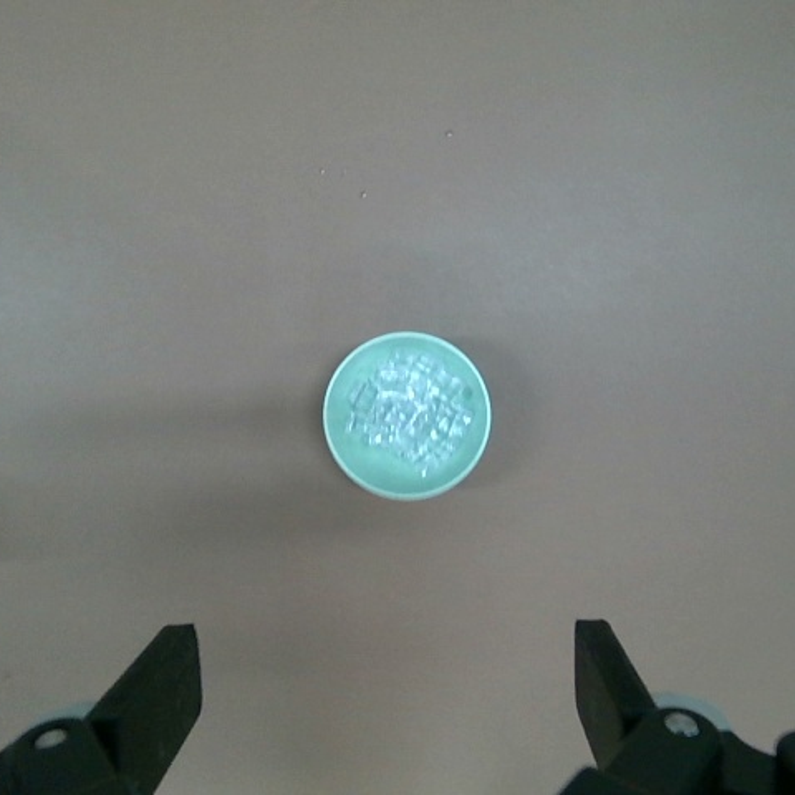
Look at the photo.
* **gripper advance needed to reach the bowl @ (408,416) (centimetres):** 38.2
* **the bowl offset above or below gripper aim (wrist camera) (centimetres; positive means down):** -0.2
